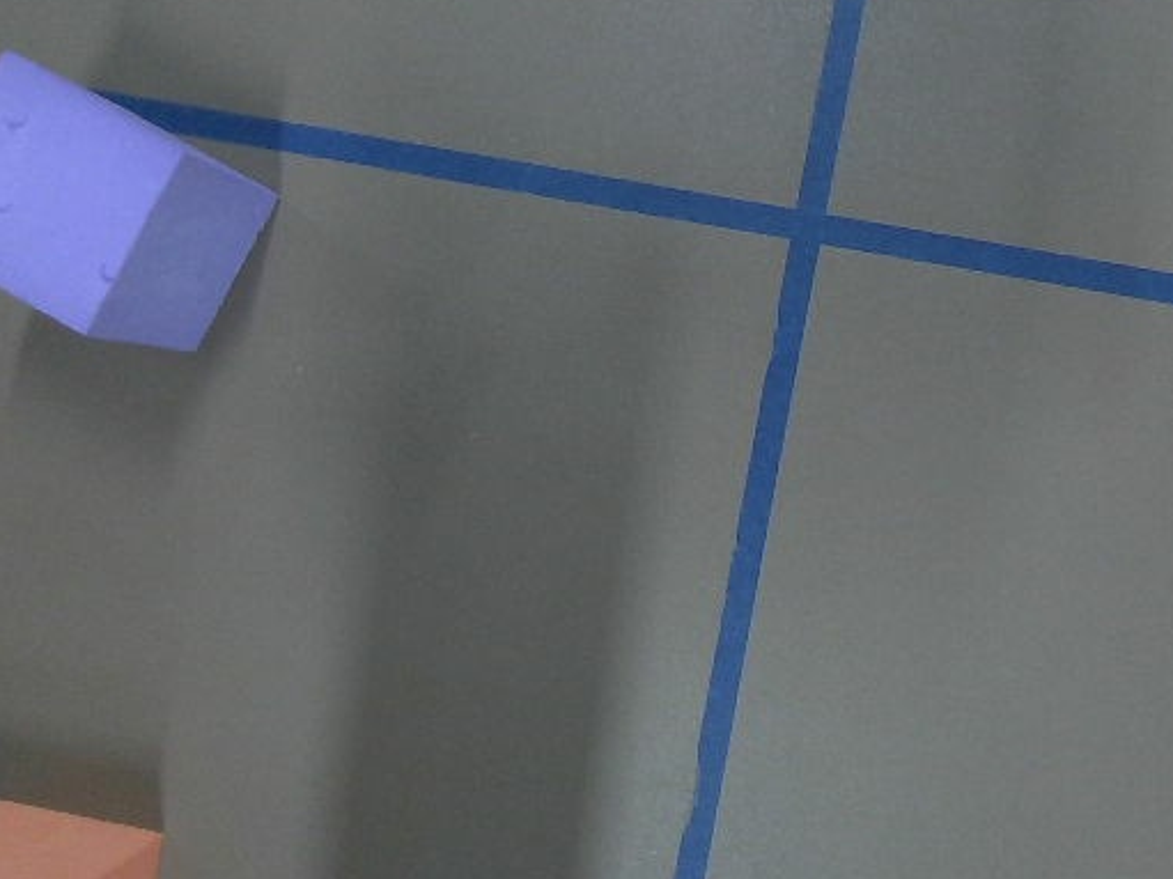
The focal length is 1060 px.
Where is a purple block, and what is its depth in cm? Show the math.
Position in the image: (122, 203)
Opposite edges: (38, 309), (143, 120)
Span in the image = sqrt((143 - 38)^2 + (309 - 120)^2) = 216 px
Physical span: about 6.1 cm
Distance from the camera = focal length * physical span / span in the image = 1060 * 6.1 / 216 = 29.9 cm
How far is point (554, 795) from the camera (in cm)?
35.7
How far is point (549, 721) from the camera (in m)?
0.36
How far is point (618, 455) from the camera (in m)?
0.36
